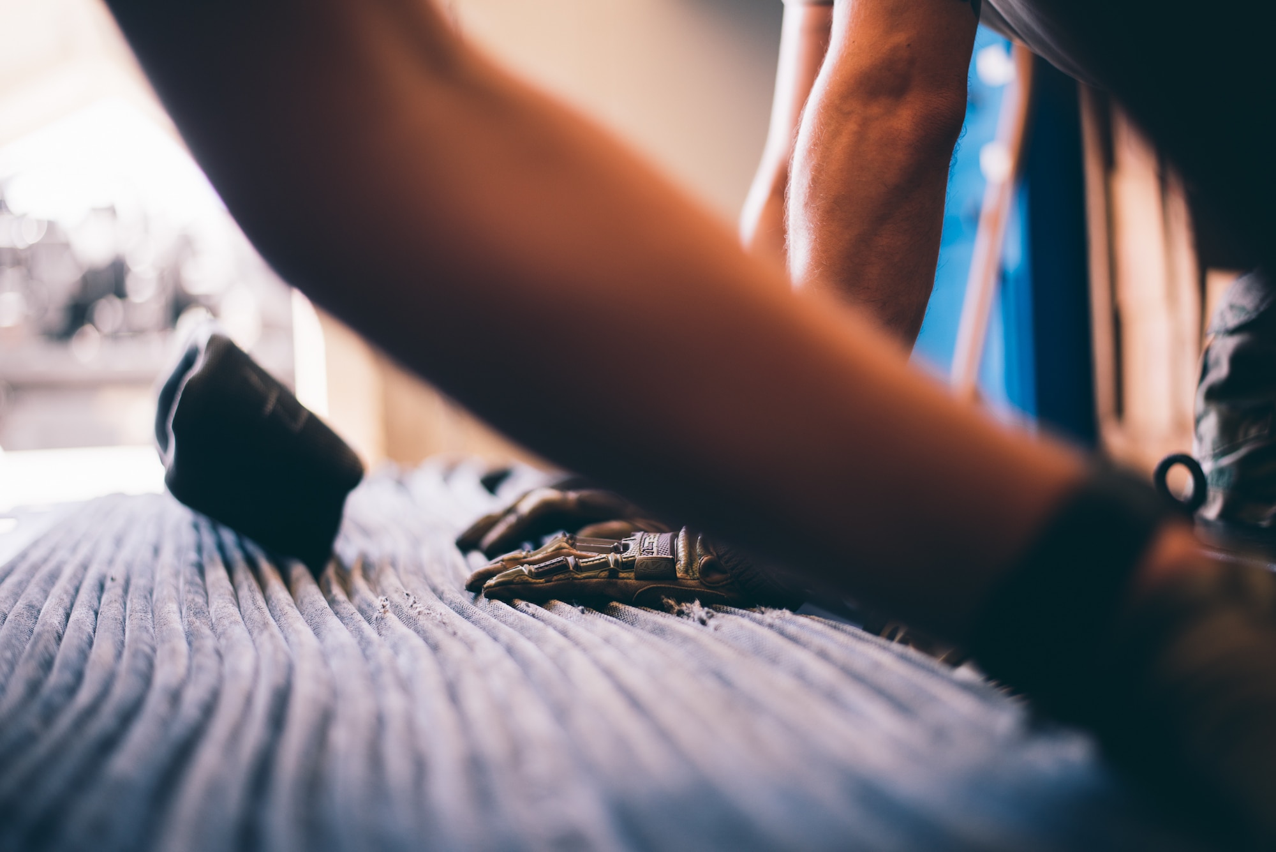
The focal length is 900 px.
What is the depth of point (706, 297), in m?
0.339
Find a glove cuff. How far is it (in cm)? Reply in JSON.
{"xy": [1069, 595], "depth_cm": 32.4}
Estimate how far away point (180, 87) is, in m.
0.337
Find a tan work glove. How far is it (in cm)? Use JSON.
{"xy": [629, 573], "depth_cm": 55.0}
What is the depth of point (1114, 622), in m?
0.322
